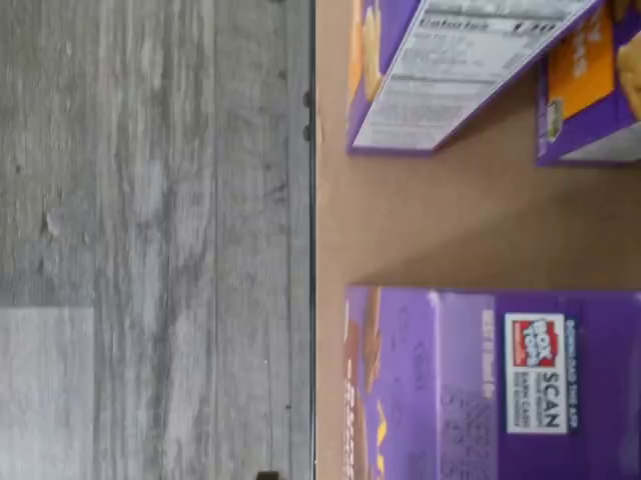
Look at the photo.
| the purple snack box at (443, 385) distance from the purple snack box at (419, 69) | 11 centimeters |
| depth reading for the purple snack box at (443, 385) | 13 centimeters |
